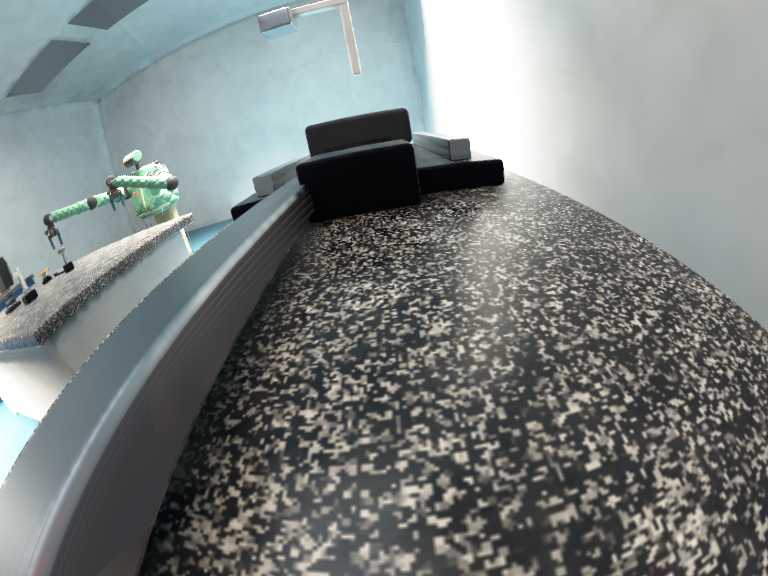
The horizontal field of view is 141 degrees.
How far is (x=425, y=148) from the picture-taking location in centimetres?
93.6

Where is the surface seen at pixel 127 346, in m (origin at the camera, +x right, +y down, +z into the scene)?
(-0.160, 0.036, 0.146)

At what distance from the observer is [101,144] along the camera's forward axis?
13.418ft

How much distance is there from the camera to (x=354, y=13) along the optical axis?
11.889ft

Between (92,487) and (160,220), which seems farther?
(160,220)

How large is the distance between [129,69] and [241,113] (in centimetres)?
270.2

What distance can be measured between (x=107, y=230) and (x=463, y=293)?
7130mm

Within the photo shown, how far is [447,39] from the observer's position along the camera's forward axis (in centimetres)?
219.7

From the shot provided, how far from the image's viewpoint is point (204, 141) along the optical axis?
4.55m

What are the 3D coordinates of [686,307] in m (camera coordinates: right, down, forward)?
(0.281, 0.018, 0.192)

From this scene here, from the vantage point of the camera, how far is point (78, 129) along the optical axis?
337.6cm

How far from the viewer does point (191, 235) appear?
4.92 meters

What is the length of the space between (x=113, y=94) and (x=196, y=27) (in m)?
2.57

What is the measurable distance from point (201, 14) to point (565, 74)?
5.13 metres

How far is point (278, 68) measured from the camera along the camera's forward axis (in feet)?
13.26

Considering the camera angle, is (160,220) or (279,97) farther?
(279,97)

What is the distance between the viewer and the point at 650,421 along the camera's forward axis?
12.5cm

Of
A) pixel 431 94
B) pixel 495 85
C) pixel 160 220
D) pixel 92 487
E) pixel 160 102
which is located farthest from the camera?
pixel 160 102

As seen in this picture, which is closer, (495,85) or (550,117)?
(550,117)

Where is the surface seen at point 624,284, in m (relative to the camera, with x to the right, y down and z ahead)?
(0.238, -0.003, 0.244)

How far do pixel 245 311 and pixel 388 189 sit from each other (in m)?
0.38

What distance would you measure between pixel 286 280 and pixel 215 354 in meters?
0.19

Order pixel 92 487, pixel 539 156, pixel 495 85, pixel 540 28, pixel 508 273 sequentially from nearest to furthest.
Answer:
pixel 92 487, pixel 508 273, pixel 540 28, pixel 539 156, pixel 495 85
